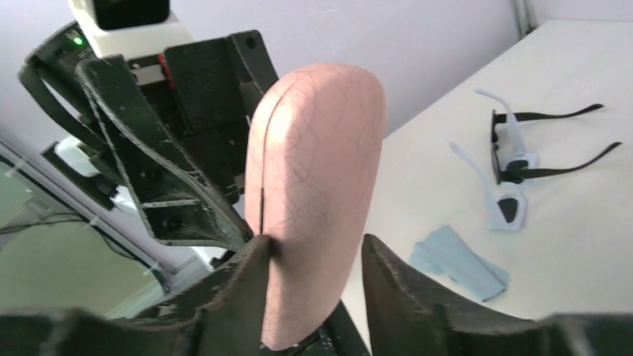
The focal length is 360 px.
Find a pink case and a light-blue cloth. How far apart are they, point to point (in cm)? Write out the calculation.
Pink case: pixel (318, 124), depth ≈ 12.6 cm
Light-blue cloth: pixel (442, 255), depth ≈ 49.6 cm
Offset across the image ≈ 20.0 cm
Depth offset = 49.6 - 12.6 = 37.0 cm
Straight-line distance = sqrt(offset across the image^2 + depth offset^2) = sqrt(20.0^2 + 37.0^2) = 42.1 cm
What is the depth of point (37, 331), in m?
0.033
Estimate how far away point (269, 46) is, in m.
0.686
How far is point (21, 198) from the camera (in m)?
0.637
